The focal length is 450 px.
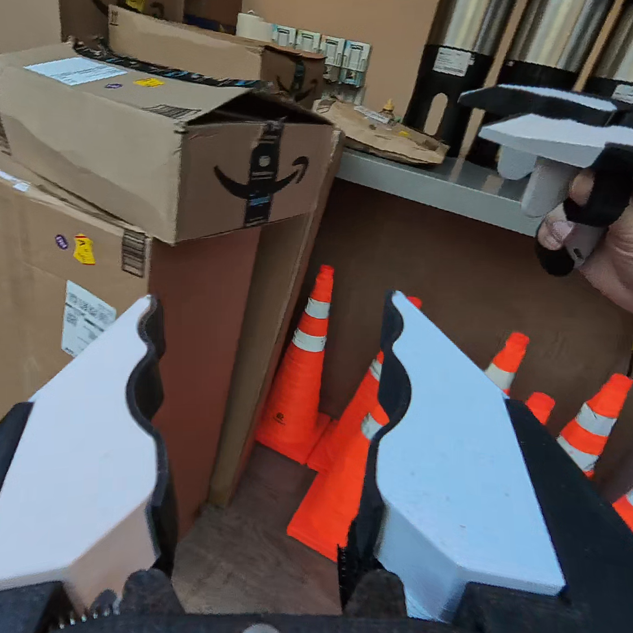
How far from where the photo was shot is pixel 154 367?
10.2 cm

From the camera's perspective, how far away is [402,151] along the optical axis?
1223 millimetres

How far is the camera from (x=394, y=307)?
0.409ft

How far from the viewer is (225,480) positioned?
1362 millimetres

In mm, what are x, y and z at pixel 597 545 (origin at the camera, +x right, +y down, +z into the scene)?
(39, 33, 67)

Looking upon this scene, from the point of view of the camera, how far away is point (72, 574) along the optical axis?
2.26 inches

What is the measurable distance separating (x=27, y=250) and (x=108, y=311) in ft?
0.590

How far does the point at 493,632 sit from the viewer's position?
0.183ft

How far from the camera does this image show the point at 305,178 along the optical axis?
822 millimetres

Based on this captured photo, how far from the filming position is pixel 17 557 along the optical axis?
5.8 centimetres

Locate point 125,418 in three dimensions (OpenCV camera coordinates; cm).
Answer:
(-3.7, 2.0, 8.3)

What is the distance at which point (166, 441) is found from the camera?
0.937 meters

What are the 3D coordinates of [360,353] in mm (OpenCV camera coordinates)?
(148, 146, 1692)
